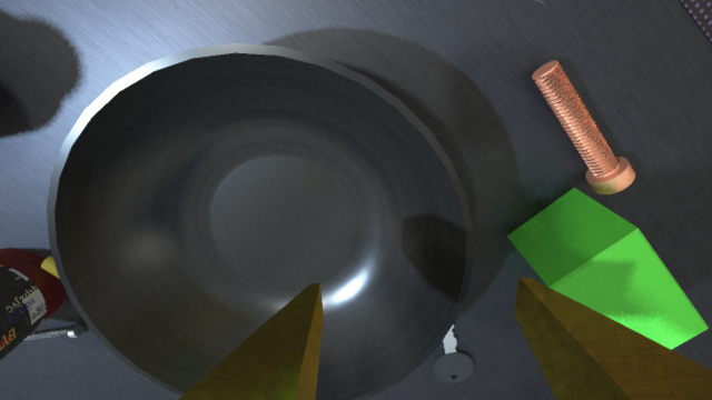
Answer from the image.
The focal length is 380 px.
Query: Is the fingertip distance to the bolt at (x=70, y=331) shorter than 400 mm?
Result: Yep.
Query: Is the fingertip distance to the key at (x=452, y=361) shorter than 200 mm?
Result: Yep.
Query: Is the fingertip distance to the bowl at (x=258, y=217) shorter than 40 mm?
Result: Nope.
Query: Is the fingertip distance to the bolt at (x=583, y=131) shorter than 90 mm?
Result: Nope.
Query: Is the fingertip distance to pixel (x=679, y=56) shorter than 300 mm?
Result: Yep.
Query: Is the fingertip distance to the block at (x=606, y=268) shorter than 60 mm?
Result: Nope.
